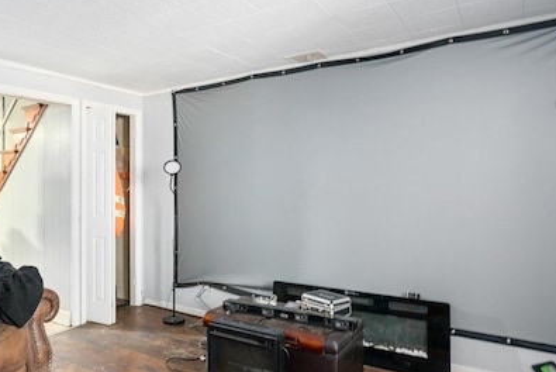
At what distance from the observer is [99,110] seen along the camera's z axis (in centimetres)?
397

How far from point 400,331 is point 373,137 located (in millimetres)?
1476

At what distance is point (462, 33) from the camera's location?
3.13m

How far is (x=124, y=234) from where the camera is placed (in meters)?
4.84

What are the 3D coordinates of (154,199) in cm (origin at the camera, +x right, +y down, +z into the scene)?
(-141, 15, 460)

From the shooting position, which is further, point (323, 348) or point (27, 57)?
point (27, 57)

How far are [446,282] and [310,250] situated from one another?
3.48 feet

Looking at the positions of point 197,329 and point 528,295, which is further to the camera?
point 197,329

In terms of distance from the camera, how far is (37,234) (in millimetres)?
4202

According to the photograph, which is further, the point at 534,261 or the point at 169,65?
the point at 169,65

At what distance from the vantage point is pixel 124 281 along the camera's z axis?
15.8 feet

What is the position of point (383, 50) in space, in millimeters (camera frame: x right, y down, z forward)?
(808, -1069, 3413)

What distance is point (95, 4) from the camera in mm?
2314

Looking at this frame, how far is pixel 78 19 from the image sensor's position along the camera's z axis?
2497 mm

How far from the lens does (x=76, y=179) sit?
12.9 ft

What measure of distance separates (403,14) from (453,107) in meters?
0.82

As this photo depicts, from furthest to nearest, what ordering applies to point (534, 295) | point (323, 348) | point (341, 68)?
point (341, 68) > point (534, 295) > point (323, 348)

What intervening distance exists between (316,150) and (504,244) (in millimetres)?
1521

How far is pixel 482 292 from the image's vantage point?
3085mm

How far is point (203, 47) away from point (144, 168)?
197cm

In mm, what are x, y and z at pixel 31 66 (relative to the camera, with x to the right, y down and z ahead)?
(-2179, -1053, 3467)

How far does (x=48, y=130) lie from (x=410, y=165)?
347 centimetres

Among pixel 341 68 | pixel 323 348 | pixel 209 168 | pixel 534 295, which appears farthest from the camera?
pixel 209 168
